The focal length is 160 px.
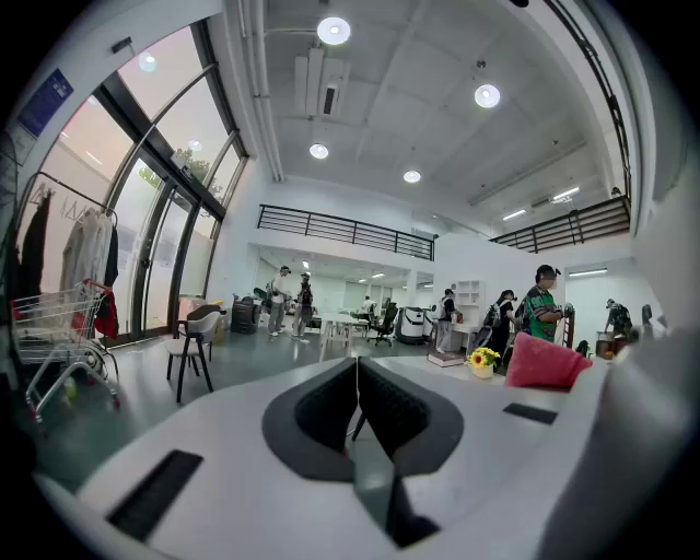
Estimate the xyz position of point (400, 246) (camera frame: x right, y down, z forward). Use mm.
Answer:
(1530, -1067, 5315)

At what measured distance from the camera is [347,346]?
364.4 cm

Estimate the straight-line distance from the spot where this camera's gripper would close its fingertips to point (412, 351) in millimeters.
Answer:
4212

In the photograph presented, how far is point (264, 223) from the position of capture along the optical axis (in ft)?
14.275

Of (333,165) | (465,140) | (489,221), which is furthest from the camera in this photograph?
(489,221)

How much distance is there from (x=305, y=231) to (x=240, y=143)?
289.8cm

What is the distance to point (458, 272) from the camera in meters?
4.229

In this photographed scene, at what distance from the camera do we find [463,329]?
3.494m

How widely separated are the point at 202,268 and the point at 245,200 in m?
1.932

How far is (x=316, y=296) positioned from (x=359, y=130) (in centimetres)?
546.5

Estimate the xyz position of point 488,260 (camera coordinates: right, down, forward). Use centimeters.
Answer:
(331.4, -44.7, 344.7)

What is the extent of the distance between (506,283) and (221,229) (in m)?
6.597

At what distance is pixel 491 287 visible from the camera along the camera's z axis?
3.271 meters

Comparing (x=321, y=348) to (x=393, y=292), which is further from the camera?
(x=393, y=292)

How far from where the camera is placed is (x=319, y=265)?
18.284 feet

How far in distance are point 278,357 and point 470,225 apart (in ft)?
24.556

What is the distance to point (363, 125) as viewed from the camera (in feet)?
11.123

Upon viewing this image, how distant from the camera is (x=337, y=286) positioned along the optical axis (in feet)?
20.418

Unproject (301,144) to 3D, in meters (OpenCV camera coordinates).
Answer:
(-1.546, -3.901, 3.923)

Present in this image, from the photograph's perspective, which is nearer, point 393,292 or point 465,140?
point 465,140

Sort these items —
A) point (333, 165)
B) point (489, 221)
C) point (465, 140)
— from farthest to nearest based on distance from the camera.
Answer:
point (489, 221)
point (333, 165)
point (465, 140)

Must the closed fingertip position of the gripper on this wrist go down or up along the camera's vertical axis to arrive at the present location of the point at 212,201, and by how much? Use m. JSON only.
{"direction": "up", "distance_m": 1.609}

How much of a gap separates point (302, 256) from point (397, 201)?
3.813 metres

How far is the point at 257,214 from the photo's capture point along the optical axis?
14.081 ft

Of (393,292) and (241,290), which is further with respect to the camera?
(393,292)

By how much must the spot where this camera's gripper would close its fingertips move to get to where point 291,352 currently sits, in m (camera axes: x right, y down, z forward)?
(-1.173, 1.316, 2.698)

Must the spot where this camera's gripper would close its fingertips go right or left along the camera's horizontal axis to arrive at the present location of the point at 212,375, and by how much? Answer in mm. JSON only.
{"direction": "left", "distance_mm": 1664}
